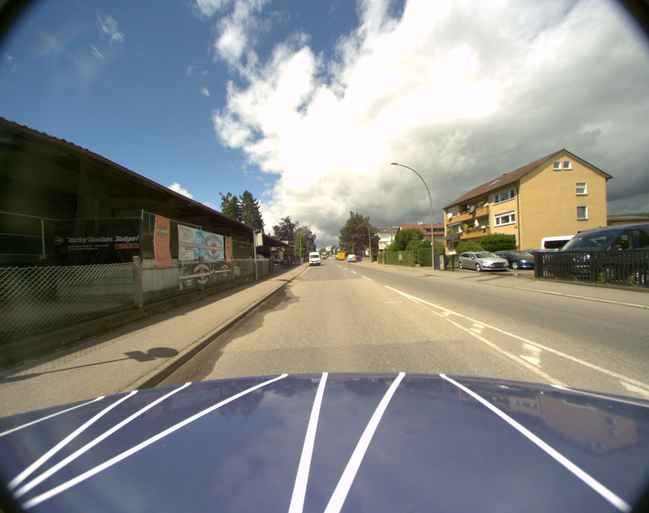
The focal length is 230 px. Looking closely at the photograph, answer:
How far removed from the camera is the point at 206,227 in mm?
19032

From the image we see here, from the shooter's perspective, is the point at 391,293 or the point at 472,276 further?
the point at 472,276

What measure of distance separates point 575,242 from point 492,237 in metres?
15.7

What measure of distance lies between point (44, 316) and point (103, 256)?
193 cm

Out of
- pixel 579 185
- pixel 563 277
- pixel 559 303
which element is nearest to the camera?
pixel 559 303

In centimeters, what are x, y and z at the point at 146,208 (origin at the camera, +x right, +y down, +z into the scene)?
(-995, -281, 1261)

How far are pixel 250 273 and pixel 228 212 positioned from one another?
55204mm

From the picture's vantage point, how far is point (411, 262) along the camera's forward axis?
86.0 ft

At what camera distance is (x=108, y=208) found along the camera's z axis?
10392 mm

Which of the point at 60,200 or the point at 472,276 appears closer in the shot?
the point at 60,200

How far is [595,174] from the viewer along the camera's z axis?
83.0ft

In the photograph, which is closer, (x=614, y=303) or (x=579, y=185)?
(x=614, y=303)

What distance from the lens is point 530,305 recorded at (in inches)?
275

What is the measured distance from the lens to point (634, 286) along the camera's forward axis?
25.0ft

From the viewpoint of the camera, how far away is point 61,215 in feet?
28.8

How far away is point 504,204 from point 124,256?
3492 centimetres

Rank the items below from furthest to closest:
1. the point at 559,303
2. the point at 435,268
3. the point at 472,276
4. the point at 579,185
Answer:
1. the point at 579,185
2. the point at 435,268
3. the point at 472,276
4. the point at 559,303

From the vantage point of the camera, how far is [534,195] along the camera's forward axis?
82.2ft

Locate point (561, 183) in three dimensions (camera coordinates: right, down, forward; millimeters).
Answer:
(26027, -8313, 25188)

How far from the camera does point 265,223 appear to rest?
6959 cm

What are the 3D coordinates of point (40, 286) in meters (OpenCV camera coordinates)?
(-9.81, 0.94, 7.83)

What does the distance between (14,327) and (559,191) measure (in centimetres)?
3932

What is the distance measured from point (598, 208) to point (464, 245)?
1325 cm
